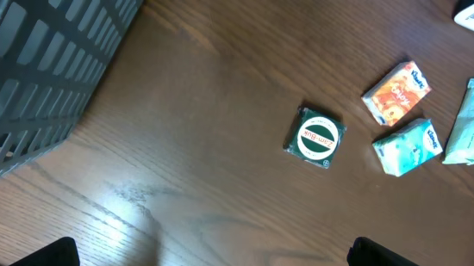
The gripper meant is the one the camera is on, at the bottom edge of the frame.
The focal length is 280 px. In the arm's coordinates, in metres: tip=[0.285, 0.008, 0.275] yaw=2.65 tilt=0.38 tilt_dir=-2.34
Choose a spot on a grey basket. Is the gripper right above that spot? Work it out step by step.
Grey basket: pixel (46, 46)
Spot straight below the gripper: (187, 161)
Gap right in the image ≈ -0.093 m
Gap up in the image ≈ 0.094 m
Image right, in the arm's axes = (cos(yaw), sin(yaw)) = (cos(2.65), sin(2.65)) = (-0.882, 0.472)
Image up, in the arm's axes = (-sin(yaw), cos(yaw)) = (-0.472, -0.882)
Move = gap right × image right + gap up × image up = -0.093 × (-0.882, 0.472) + 0.094 × (-0.472, -0.882) = (0.038, -0.127) m
Goal = tip + move = (0.285, 0.008) + (0.038, -0.127) = (0.323, -0.119) m
Length of the move = √(0.038² + (-0.127)²) = 0.133 m
Lined up (within 0.02 m)? 0.133 ≥ 0.02, so no
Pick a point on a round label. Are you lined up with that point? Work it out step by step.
Round label: pixel (317, 134)
Spot straight below the gripper: (187, 161)
Gap right in the image ≈ 0.167 m
Gap up in the image ≈ 0.038 m
Image right, in the arm's axes = (cos(yaw), sin(yaw)) = (cos(2.65), sin(2.65)) = (-0.882, 0.472)
Image up, in the arm's axes = (-sin(yaw), cos(yaw)) = (-0.472, -0.882)
Move = gap right × image right + gap up × image up = 0.167 × (-0.882, 0.472) + 0.038 × (-0.472, -0.882) = (-0.165, 0.045) m
Goal = tip + move = (0.285, 0.008) + (-0.165, 0.045) = (0.120, 0.053) m
Length of the move = √((-0.165)² + 0.045²) = 0.171 m
Lined up (within 0.02 m)? 0.171 ≥ 0.02, so no
